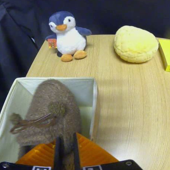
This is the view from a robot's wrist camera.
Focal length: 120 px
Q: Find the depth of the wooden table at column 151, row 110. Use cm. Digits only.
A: 33.1
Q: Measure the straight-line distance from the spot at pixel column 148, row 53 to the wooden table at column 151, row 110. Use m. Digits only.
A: 0.219
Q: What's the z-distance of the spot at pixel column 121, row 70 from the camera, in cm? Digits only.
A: 43.6
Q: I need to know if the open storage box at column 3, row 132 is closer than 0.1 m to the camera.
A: No.
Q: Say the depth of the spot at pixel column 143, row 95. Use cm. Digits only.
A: 36.5
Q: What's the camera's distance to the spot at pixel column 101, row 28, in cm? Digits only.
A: 63.9
